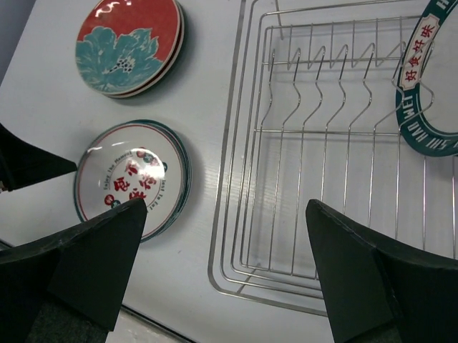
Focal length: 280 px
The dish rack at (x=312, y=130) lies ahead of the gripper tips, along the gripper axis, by 226 millimeters.
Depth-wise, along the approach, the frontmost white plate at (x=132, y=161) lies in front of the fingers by 231 millimeters.
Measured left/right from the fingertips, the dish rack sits 116 millimeters to the right.
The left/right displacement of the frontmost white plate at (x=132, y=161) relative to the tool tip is 168 millimeters to the left.
